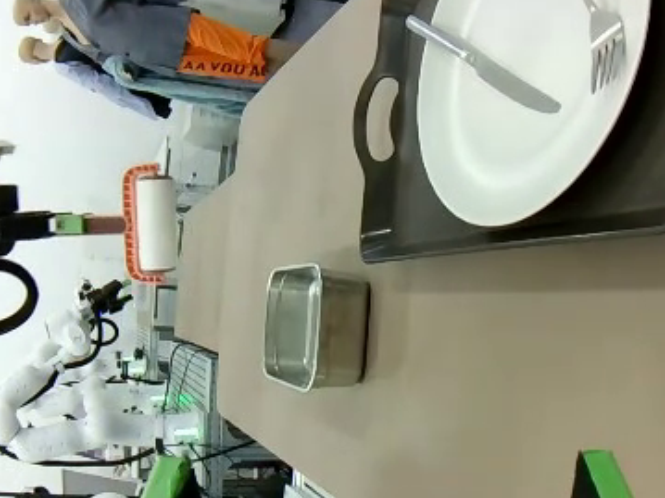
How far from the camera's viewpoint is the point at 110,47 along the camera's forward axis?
303.2 cm

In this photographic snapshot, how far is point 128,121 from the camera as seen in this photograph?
5.013 meters

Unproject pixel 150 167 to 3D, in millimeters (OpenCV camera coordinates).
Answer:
(-209, -94, 750)

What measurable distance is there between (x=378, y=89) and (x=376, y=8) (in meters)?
0.113

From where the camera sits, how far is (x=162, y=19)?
3087 millimetres

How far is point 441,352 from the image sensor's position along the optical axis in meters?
0.526

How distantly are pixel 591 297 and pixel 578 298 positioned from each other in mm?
12

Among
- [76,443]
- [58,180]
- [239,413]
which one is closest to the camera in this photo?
[239,413]

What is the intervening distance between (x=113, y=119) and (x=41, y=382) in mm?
3241

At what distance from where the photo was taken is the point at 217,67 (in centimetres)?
328.1

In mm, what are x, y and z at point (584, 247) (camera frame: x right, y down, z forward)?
(152, -2, 387)

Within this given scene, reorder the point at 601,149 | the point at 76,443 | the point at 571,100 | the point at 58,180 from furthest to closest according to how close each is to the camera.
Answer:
the point at 58,180 → the point at 76,443 → the point at 571,100 → the point at 601,149

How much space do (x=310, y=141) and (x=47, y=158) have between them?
4390mm

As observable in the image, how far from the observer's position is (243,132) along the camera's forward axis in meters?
1.275

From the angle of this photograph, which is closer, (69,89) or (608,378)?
(608,378)

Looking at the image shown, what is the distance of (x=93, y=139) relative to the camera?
16.002 ft

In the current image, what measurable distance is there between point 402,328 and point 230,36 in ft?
9.901

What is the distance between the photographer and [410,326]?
1.902 feet

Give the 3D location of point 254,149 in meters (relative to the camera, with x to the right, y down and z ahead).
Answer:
(-0.140, -0.178, 1.182)

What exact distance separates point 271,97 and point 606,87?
0.820 metres

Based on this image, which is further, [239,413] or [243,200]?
[243,200]

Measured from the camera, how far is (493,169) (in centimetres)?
46.0
